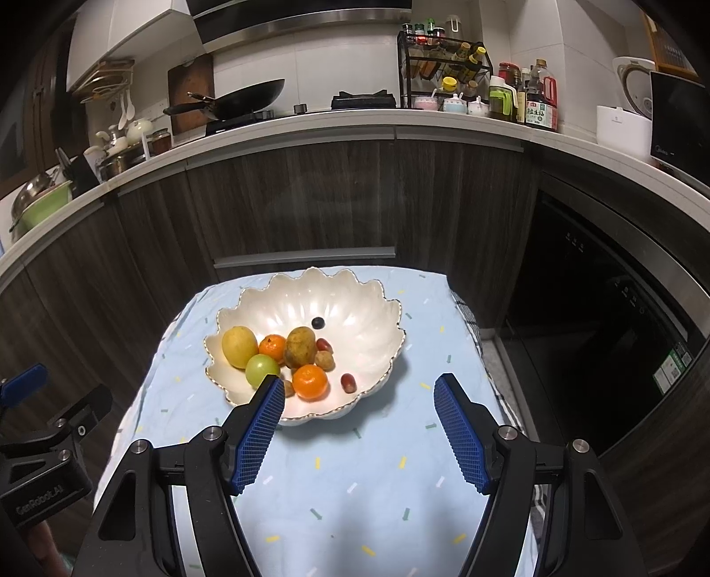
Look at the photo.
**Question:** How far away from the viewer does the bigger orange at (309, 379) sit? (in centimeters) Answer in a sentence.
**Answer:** The estimated depth of the bigger orange at (309, 379) from the camera is 32.7 cm.

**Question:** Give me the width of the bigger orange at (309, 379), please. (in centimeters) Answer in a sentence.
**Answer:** A grasp on the bigger orange at (309, 379) requires a jaw opening of about 4.4 cm.

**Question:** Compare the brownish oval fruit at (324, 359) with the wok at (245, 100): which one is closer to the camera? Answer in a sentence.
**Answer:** Looking at the brownish oval fruit at (324, 359) and the wok at (245, 100), what sits nearer the lens is the brownish oval fruit.

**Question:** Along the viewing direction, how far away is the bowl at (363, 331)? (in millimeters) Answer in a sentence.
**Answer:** Along the camera's viewing axis, the bowl at (363, 331) is 423 mm out.

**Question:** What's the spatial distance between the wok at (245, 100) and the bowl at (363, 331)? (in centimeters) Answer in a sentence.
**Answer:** As the crow flies, the wok at (245, 100) to the bowl at (363, 331) is 83.6 cm.

